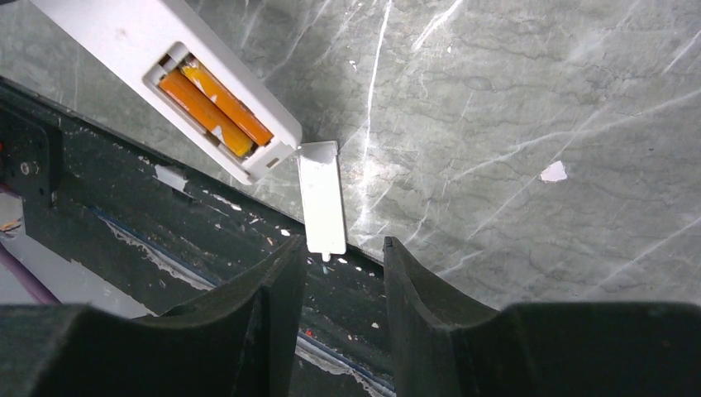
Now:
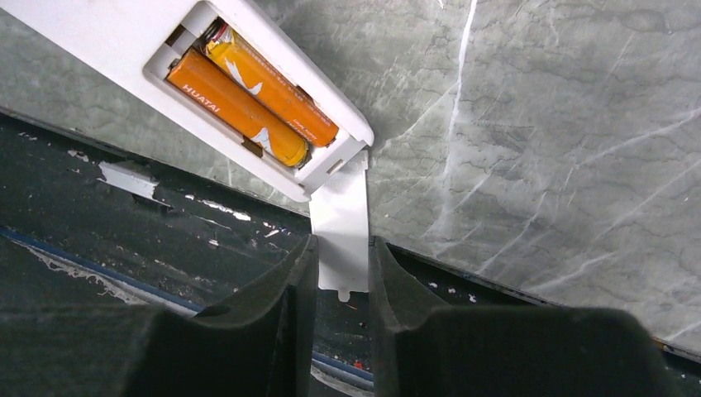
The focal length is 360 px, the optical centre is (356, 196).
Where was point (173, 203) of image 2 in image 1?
[195, 196]
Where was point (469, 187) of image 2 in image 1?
[379, 193]
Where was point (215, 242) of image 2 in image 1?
[218, 226]
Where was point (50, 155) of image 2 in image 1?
[128, 159]
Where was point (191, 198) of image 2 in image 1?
[206, 192]
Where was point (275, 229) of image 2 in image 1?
[256, 218]
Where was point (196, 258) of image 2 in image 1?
[206, 237]
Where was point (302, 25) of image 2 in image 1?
[276, 81]
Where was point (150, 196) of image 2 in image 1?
[182, 189]
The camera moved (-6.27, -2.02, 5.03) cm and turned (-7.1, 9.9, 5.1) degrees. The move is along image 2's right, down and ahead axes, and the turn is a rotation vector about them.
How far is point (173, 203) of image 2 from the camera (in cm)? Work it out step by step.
In image 1: (195, 196)
Lens distortion: small
Without the rotation = (195, 196) rotated by (7.1, -9.9, -5.1) degrees = (111, 168)
Disparity in x = 111 − 173 = -62 px
Pixels from centre = 111 − 356 = -245 px
Depth = (focal length × move right − pixels from centre × move ahead) / disparity = (360 × (-6.27) − (-245) × 5.03) / (-62) = (-2257.2 − (-1232.35)) / (-62) = -1024.85 / (-62) = 16.5 cm
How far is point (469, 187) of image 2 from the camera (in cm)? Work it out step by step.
In image 1: (379, 193)
Lens distortion: small
Without the rotation = (379, 193) rotated by (7.1, -9.9, -5.1) degrees = (314, 149)
Disparity in x = 314 − 469 = -155 px
Pixels from centre = 314 − 356 = -42 px
Depth = (focal length × move right − pixels from centre × move ahead) / disparity = (360 × (-6.27) − (-42) × 5.03) / (-155) = (-2257.2 − (-211.26)) / (-155) = -2045.94 / (-155) = 13.2 cm
